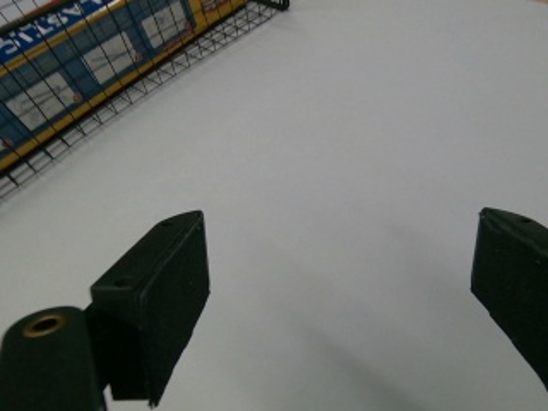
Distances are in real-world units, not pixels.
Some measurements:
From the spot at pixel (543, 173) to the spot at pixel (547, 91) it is 7 centimetres.
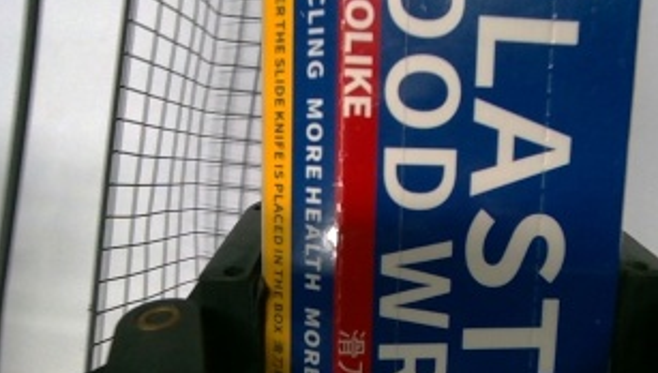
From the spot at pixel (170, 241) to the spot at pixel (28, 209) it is 10 centimetres.
